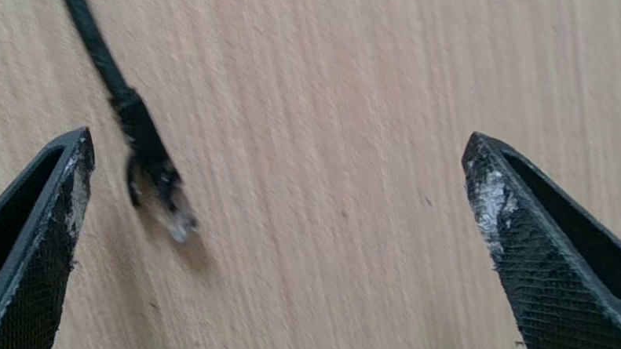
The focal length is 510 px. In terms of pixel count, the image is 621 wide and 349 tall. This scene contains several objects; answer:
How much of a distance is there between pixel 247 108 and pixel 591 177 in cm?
14.8

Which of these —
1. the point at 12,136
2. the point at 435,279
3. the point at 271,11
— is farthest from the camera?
the point at 435,279

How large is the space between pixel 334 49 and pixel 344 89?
1.3 cm

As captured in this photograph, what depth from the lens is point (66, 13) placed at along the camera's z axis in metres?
0.13

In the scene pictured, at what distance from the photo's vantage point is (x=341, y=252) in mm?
177

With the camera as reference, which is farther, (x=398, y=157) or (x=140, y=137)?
(x=398, y=157)

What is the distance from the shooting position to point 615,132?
22.5cm

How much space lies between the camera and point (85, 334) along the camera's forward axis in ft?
0.47

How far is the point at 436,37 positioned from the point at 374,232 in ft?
0.23

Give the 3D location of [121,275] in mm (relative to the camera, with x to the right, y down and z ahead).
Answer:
(-56, 30, 146)

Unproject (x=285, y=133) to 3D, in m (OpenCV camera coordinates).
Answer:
(-0.008, -0.013, 0.164)

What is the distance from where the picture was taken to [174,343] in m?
0.15

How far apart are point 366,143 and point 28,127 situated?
0.347 ft

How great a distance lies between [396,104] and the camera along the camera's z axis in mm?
180

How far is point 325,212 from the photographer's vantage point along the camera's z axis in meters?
0.17

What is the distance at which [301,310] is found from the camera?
17.2 centimetres

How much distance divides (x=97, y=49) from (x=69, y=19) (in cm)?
1.3

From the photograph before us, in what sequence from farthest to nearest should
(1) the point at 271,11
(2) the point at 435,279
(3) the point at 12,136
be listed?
(2) the point at 435,279
(1) the point at 271,11
(3) the point at 12,136

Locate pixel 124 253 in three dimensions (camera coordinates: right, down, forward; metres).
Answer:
(-0.055, 0.024, 0.146)

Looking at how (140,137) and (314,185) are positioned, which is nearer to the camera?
(140,137)

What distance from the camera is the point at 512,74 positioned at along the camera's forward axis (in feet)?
0.66

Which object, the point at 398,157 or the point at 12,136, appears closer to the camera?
the point at 12,136

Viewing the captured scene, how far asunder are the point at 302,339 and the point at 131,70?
0.10 meters
